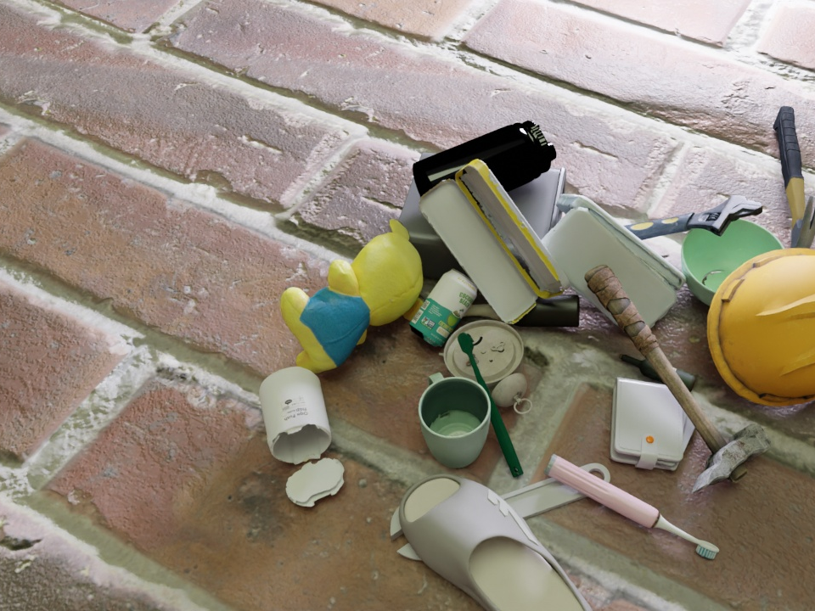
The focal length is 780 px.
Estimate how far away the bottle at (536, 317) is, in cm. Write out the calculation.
Edges: (466, 311), (580, 310)
Actual size across the line of sight: about 15.8 cm
Apparent size = sqrt((580 - 466)^2 + (311 - 310)^2) = 114 px
Depth = focal length * actual size / apparent size = 780 * 15.8 / 114 = 108.1 cm
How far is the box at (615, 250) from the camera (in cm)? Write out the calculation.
Edges: (557, 203), (676, 300)
Actual size across the line of sight: about 21.1 cm
Apparent size = sqrt((676 - 557)^2 + (300 - 203)^2) = 154 px
Depth = focal length * actual size / apparent size = 780 * 21.1 / 154 = 106.9 cm
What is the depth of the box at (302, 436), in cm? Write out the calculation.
Edges: (277, 370), (314, 504)
Actual size across the line of sight: about 16.9 cm
Apparent size = sqrt((314 - 277)^2 + (504 - 370)^2) = 139 px
Depth = focal length * actual size / apparent size = 780 * 16.9 / 139 = 94.8 cm
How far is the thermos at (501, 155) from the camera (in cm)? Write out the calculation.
Edges: (418, 193), (548, 143)
Actual size across the line of sight: about 19.5 cm
Apparent size = sqrt((548 - 418)^2 + (193 - 143)^2) = 139 px
Depth = focal length * actual size / apparent size = 780 * 19.5 / 139 = 109.4 cm
